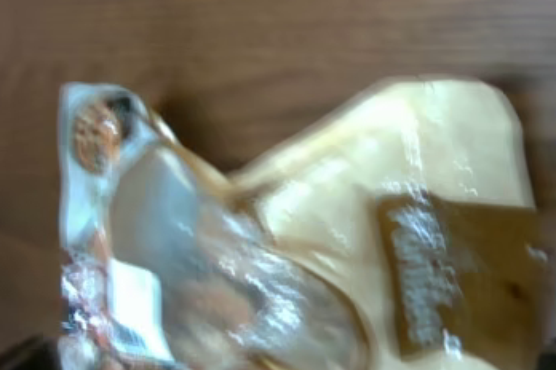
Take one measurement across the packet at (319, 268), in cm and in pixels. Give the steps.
True size ≈ 18.3 cm
Opposite edges: (108, 267), (543, 271)
Size in the image = √((543 − 108)² + (271 − 267)²) = 435 px
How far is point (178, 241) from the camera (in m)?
0.22
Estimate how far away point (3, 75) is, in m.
0.34
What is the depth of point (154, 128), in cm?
22.9
